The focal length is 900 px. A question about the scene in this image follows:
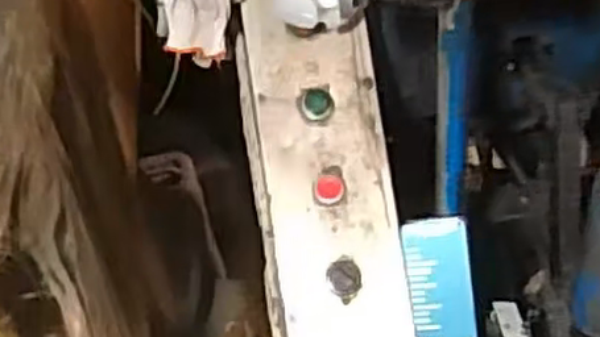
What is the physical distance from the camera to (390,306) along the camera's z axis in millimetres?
880

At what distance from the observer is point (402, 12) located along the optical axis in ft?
3.503

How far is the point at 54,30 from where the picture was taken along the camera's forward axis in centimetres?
80.2

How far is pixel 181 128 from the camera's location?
2.126m

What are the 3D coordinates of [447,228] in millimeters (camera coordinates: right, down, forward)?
(154, 63, 936)

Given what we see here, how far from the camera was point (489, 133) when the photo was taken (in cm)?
128.2

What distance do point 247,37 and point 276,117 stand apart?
0.090m

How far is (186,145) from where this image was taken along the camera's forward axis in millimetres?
2128

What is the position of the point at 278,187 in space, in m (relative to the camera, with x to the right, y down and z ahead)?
(-0.021, 0.020, 0.918)

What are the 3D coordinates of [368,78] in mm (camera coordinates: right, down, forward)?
(71, -92, 932)

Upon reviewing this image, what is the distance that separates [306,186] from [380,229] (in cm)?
8.7

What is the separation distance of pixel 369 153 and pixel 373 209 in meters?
0.058

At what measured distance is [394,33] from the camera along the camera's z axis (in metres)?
1.083

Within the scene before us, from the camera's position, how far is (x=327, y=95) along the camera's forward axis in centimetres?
91.1

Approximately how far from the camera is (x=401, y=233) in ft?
3.065
